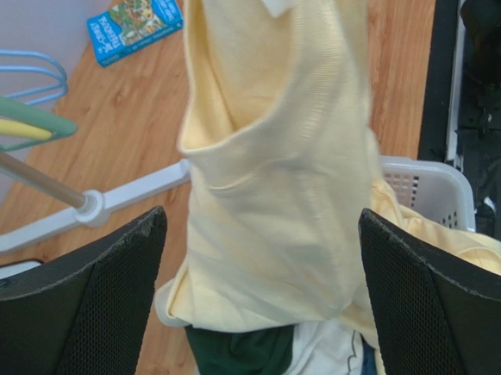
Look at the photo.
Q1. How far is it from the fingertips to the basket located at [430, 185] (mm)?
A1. 334 millimetres

